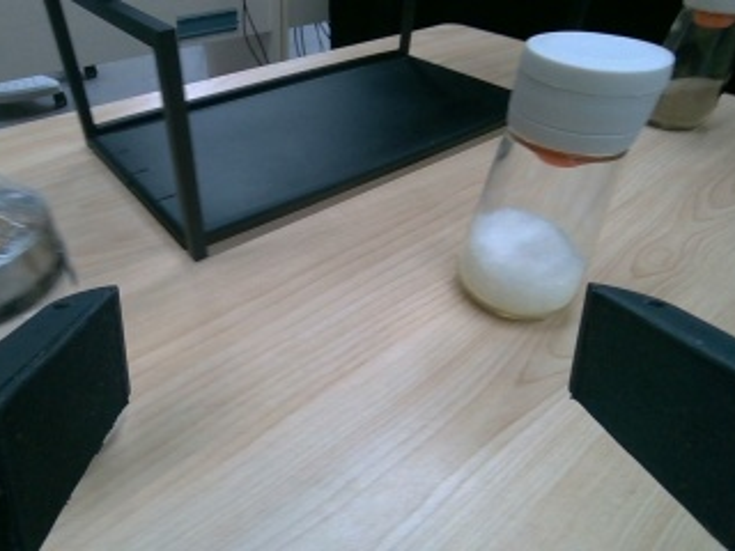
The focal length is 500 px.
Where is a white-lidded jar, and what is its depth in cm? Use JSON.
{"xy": [591, 76], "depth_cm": 18.5}
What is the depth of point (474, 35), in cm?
72.3
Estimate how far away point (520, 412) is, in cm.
22.9
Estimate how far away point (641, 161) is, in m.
0.421
